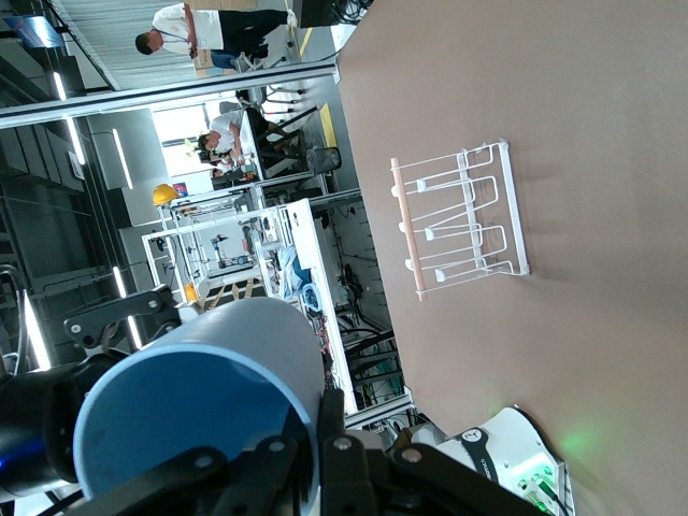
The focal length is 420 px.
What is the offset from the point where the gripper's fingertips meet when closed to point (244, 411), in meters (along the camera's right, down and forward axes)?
(-0.041, 0.016, 0.045)

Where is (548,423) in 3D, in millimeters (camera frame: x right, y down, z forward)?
(379, 307, 775)

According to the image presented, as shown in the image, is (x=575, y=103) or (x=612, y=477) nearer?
(x=575, y=103)

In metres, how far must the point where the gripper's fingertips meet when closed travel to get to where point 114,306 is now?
0.227

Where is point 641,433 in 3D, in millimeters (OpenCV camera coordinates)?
(415, 245, 581)

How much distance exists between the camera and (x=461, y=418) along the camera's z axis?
3.741 feet

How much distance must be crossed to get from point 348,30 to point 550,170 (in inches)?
34.57

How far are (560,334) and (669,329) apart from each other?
0.629 ft

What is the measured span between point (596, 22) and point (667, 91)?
0.126 m

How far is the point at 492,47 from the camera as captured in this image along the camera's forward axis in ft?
2.191

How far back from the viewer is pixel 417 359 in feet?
4.443

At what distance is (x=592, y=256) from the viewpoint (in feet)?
1.919

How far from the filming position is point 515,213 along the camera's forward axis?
2.345 ft

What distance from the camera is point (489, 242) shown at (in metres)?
0.811

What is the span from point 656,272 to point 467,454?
0.480 metres

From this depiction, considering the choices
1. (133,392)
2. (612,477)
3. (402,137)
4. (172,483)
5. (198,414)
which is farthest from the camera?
(402,137)

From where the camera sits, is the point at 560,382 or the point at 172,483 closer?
the point at 172,483

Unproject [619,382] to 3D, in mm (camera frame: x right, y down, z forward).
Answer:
(395, 177, 595)

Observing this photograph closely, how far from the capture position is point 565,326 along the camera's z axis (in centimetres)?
67.1

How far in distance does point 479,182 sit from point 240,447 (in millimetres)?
710

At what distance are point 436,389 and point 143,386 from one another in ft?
3.937

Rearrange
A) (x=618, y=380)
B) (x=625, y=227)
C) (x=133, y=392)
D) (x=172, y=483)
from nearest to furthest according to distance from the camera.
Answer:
1. (x=172, y=483)
2. (x=133, y=392)
3. (x=625, y=227)
4. (x=618, y=380)

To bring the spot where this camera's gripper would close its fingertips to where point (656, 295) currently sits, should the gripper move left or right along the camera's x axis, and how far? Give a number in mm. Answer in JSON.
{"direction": "right", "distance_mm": 392}

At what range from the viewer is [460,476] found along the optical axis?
0.100 meters

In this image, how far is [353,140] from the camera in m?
1.400

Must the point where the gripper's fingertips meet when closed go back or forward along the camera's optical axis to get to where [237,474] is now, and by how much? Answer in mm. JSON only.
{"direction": "back", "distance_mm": 53}

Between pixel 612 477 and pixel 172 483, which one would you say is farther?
pixel 612 477
